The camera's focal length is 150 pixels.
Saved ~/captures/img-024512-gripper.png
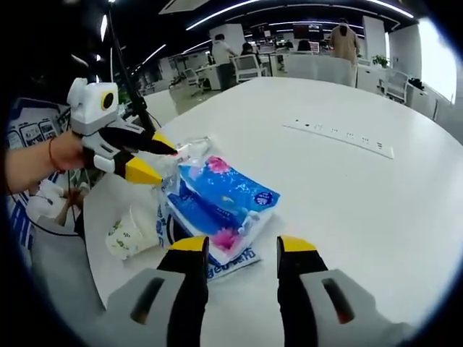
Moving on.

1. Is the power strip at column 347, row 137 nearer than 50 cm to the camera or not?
yes
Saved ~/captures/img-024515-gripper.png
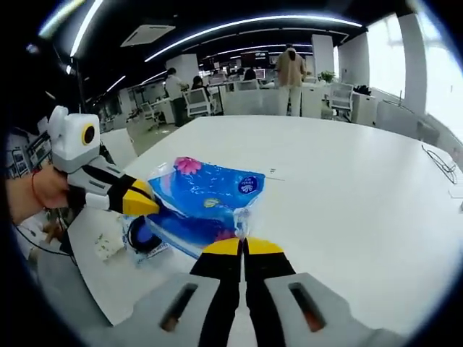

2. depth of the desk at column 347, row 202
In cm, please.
about 31.1 cm
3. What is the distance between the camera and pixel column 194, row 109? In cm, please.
about 284.2 cm
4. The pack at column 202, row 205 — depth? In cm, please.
about 15.0 cm
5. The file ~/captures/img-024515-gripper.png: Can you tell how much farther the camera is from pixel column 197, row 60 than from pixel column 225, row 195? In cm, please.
about 439.4 cm
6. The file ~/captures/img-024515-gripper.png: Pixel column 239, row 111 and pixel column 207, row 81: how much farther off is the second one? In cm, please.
about 212.3 cm
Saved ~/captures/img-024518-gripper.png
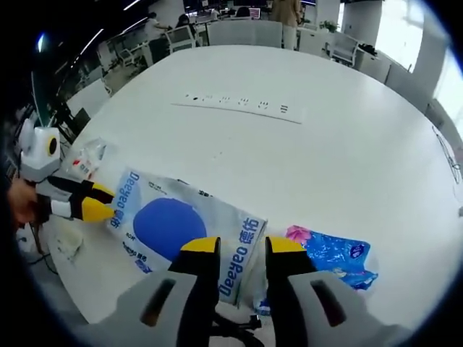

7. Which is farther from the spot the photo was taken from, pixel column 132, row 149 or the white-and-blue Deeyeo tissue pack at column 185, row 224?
pixel column 132, row 149
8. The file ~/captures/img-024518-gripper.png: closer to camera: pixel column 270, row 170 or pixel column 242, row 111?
pixel column 270, row 170
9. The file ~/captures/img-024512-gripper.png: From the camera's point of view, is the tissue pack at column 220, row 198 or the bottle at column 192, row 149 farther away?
the bottle
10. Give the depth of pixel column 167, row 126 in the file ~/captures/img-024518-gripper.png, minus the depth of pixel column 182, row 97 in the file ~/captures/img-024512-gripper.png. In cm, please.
-385.9 cm
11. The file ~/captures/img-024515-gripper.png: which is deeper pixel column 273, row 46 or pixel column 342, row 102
pixel column 273, row 46
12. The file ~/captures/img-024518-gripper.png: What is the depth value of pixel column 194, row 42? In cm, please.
about 184.4 cm
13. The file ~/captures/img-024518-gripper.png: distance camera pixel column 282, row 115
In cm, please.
about 26.6 cm
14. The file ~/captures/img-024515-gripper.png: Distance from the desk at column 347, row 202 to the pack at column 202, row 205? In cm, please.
about 35.6 cm
